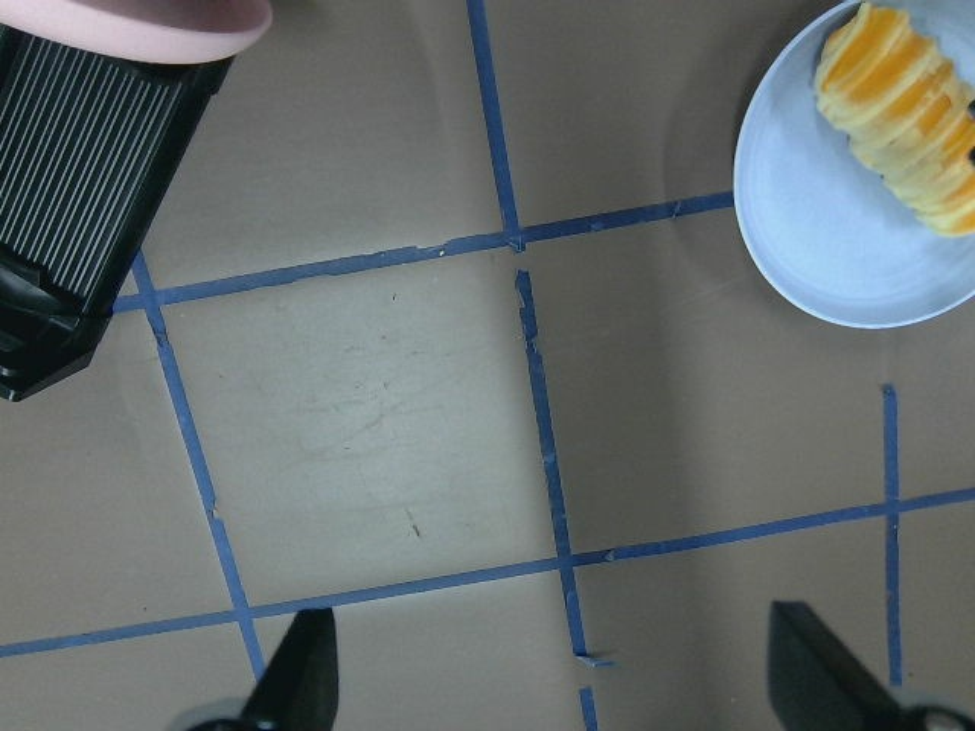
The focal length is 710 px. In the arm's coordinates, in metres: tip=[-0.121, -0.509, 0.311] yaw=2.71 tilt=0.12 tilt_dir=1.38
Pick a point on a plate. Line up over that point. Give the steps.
Plate: pixel (831, 236)
Spot straight below the gripper: (498, 346)
Offset right in the picture: about 0.214 m
Offset up in the picture: about 0.066 m
Picture right, in the arm's axes = (cos(yaw), sin(yaw)) = (cos(2.71), sin(2.71)) = (-0.908, 0.418)
Picture up, in the arm's axes = (-sin(yaw), cos(yaw)) = (-0.418, -0.908)
Move = offset right * picture right + offset up * picture up = 0.214 * (-0.908, 0.418) + 0.066 * (-0.418, -0.908) = (-0.222, 0.030) m
New position = tip + move = (-0.121, -0.509) + (-0.222, 0.030) = (-0.343, -0.479) m
Distance to move = sqrt((-0.222)^2 + 0.030^2) = 0.224 m
Already lined up (within 0.02 m)? 0.224 >= 0.02, so no
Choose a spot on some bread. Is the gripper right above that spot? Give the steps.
Bread: pixel (888, 90)
Spot straight below the gripper: (498, 346)
Offset right in the picture: about 0.218 m
Offset up in the picture: about 0.148 m
Picture right, in the arm's axes = (cos(yaw), sin(yaw)) = (cos(2.71), sin(2.71)) = (-0.908, 0.418)
Picture up, in the arm's axes = (-sin(yaw), cos(yaw)) = (-0.418, -0.908)
Move = offset right * picture right + offset up * picture up = 0.218 * (-0.908, 0.418) + 0.148 * (-0.418, -0.908) = (-0.260, -0.043) m
New position = tip + move = (-0.121, -0.509) + (-0.260, -0.043) = (-0.381, -0.552) m
Distance to move = sqrt((-0.260)^2 + (-0.043)^2) = 0.264 m
Lined up (within 0.02 m)? 0.264 >= 0.02, so no
